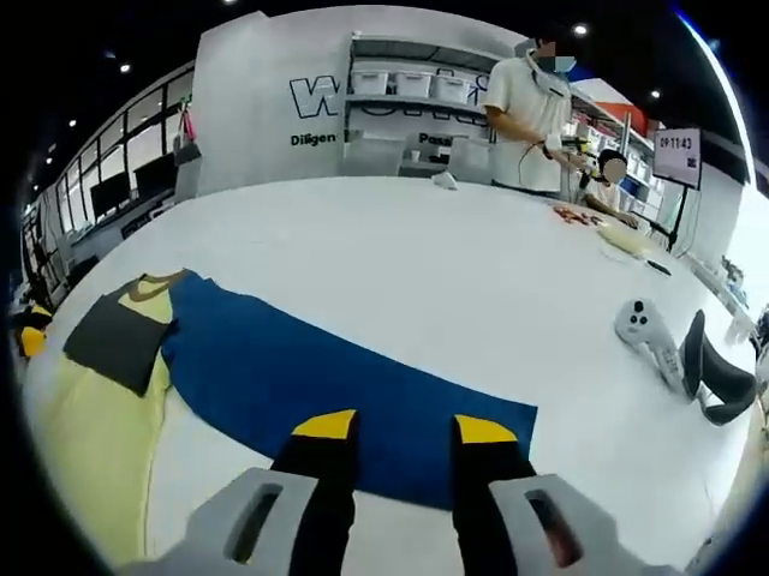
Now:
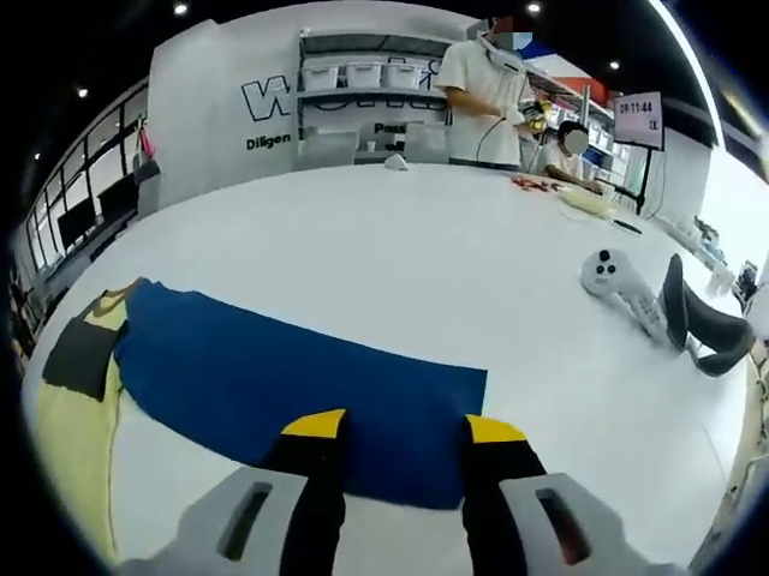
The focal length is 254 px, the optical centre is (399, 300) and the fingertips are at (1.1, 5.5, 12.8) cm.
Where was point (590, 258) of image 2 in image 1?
[625, 306]
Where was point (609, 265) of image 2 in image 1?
[642, 317]
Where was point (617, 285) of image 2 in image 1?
[646, 335]
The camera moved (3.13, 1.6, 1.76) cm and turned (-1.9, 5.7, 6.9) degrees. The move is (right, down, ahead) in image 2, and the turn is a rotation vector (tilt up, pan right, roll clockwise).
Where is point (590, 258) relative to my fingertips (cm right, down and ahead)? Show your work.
In image 1: (625, 306)
Lens distortion: too large to triangulate
Depth ≈ 23.3 cm
Right of the camera ≈ 22.4 cm
Down from the camera ≈ -5.0 cm
From the fingertips = (right, down, depth) − fingertips = (22.4, -5.0, 23.3) − (1.1, 5.5, 12.8) = (21.3, -10.5, 10.5) cm
Between the fingers? no
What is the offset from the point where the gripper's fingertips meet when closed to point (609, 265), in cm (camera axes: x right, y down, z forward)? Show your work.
In image 1: (642, 317)
Lens distortion: too large to triangulate
Depth ≈ 20.8 cm
Right of the camera ≈ 23.3 cm
Down from the camera ≈ -3.9 cm
From the fingertips = (right, down, depth) − fingertips = (23.3, -3.9, 20.8) − (1.1, 5.5, 12.8) = (22.2, -9.4, 8.0) cm
Between the fingers? no
